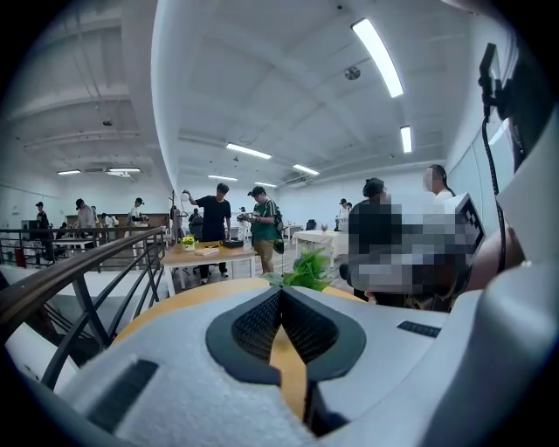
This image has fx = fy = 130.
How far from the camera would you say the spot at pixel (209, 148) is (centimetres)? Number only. 379.7
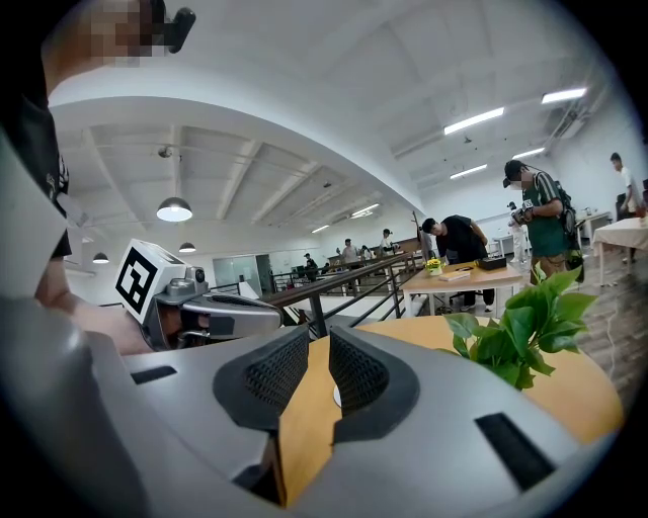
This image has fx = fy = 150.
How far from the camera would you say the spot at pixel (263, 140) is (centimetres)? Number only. 106.0
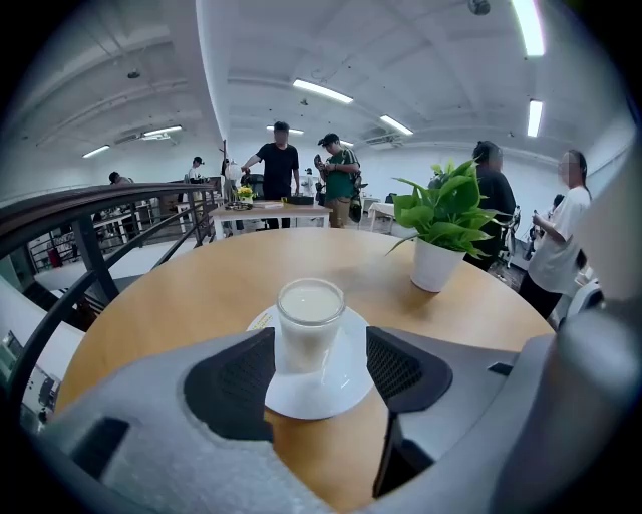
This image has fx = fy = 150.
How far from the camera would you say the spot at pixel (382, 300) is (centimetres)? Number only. 24.5
